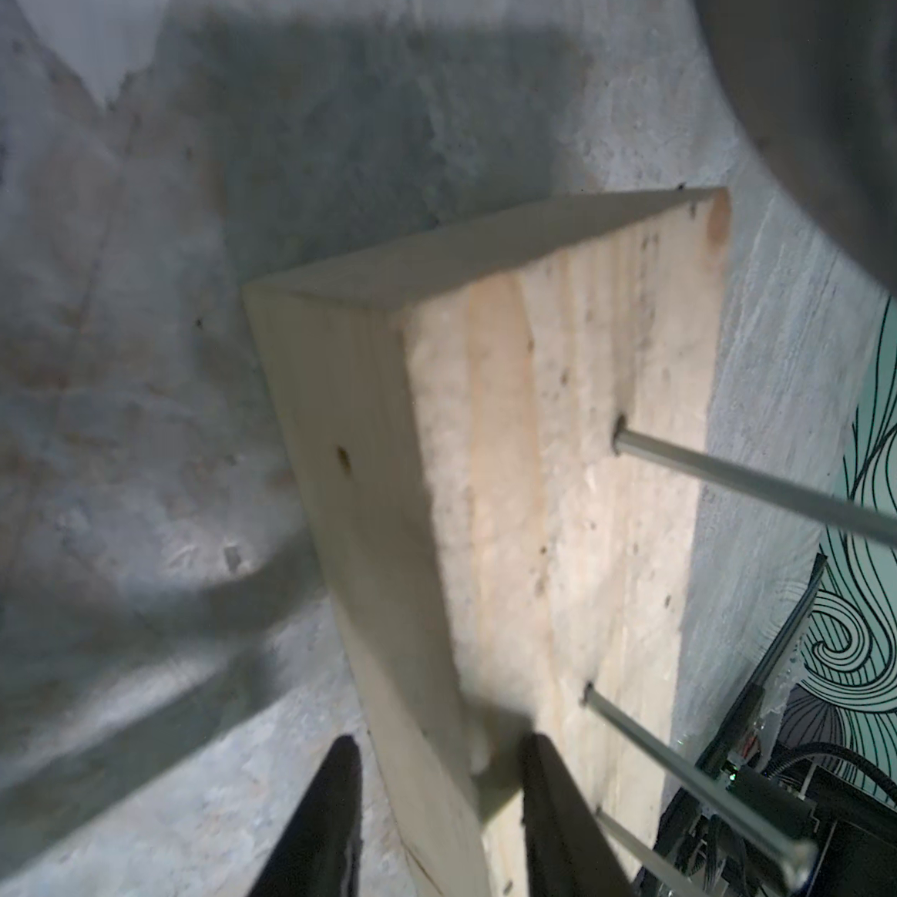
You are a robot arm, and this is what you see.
wrist cam says up or down from the tool axis for the wooden board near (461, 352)?
Up
